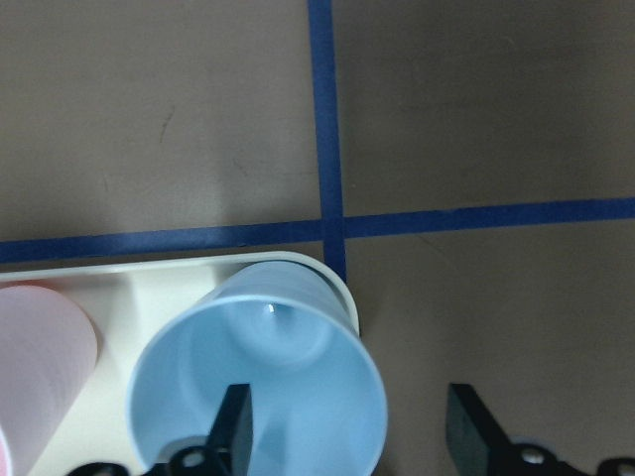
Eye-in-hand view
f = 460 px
- Depth to the spot at x=229, y=18, please. Use millimeters. Roughly is fine. Format: JSON
- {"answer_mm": 190}
- Depth to the spot at x=126, y=202, please. Use millimeters. Roughly is fine. Format: JSON
- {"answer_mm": 205}
- Depth to the spot at x=596, y=426, please. Use millimeters. Roughly is fine. Format: JSON
- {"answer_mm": 233}
- Depth to the spot at x=549, y=282, please. Use millimeters. Roughly is fine. Format: JSON
- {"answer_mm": 216}
- Depth to the spot at x=353, y=253, please. Use millimeters. Roughly is fine. Format: JSON
- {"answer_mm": 212}
- Depth to the spot at x=235, y=98, please. Use millimeters. Roughly is fine. Format: JSON
- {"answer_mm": 197}
